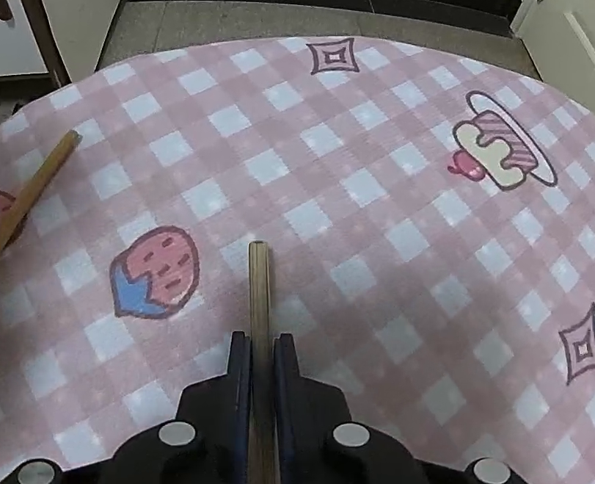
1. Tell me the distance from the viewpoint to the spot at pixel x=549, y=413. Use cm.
The spot at pixel x=549, y=413 sits about 12.9 centimetres away.
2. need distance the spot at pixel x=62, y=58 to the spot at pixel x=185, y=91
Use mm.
Around 887 millimetres.
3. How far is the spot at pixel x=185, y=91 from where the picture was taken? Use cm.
About 16.3 centimetres from the camera.
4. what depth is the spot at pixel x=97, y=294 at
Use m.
It's roughly 0.126 metres from the lens.
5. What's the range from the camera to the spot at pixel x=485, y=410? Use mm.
I'd say 127 millimetres.
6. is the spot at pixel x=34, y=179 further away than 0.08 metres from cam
yes
